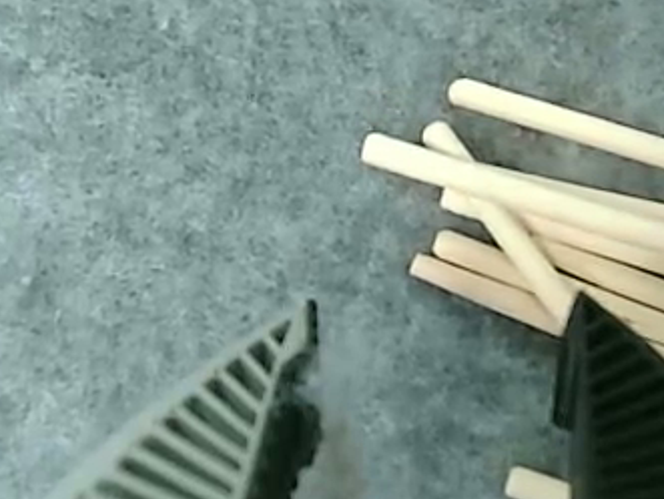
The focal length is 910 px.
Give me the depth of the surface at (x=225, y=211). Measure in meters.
0.158 m.
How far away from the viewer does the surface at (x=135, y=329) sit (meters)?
0.160 m.
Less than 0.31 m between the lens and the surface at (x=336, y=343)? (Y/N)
Y.
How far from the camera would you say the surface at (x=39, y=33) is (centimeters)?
16.2 cm.
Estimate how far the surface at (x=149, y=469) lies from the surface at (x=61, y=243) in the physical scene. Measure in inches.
2.8 in.
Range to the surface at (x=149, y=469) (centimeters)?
10.0 cm.
